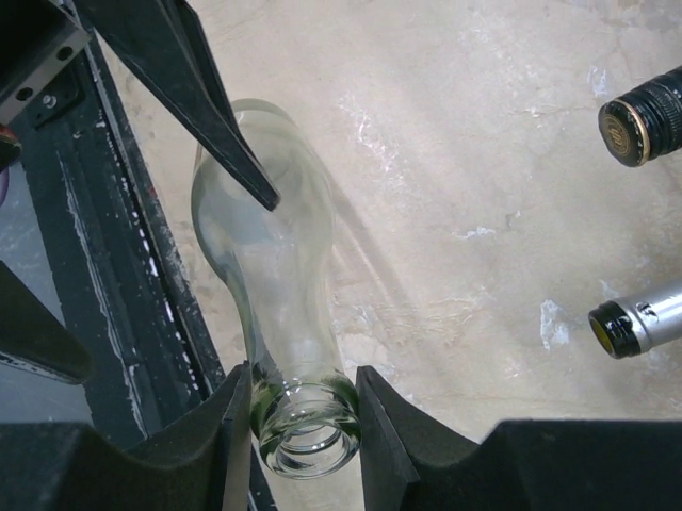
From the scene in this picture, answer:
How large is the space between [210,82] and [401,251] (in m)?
0.234

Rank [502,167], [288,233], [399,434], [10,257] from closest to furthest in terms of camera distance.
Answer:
[399,434]
[288,233]
[502,167]
[10,257]

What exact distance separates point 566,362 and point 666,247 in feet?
0.323

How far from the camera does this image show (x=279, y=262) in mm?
181

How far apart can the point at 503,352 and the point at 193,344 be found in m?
0.252

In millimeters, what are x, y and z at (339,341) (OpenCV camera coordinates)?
(-2, 67, 362)

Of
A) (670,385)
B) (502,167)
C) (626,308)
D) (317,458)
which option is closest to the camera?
(317,458)

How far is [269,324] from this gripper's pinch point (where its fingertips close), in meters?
0.025

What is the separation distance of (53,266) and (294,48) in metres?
0.316

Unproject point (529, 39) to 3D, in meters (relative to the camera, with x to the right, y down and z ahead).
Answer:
(0.141, -0.163, 0.356)

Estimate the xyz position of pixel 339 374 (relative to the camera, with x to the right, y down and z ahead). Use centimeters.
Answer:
(-0.1, 3.5, 13.5)

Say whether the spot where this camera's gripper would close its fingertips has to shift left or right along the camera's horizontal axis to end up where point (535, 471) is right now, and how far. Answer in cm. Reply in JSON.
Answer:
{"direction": "right", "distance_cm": 2.4}

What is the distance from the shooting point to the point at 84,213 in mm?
446

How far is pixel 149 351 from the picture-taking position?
0.403m

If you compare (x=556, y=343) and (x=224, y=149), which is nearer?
(x=224, y=149)

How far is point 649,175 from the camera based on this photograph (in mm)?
321

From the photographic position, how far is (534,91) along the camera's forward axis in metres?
0.350

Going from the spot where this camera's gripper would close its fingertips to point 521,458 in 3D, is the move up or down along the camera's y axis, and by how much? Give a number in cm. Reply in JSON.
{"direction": "up", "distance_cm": 2.3}

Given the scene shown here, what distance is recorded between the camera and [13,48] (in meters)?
0.139

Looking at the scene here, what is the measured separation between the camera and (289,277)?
0.176m

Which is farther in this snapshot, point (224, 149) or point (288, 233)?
point (288, 233)

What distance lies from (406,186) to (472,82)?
0.311ft

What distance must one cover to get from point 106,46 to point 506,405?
1.688 ft

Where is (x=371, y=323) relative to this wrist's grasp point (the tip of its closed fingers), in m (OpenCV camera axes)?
(0.033, 0.014, 0.212)

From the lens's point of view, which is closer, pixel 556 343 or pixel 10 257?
pixel 556 343

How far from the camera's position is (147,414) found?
1.285 ft

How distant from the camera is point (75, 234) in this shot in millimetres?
443
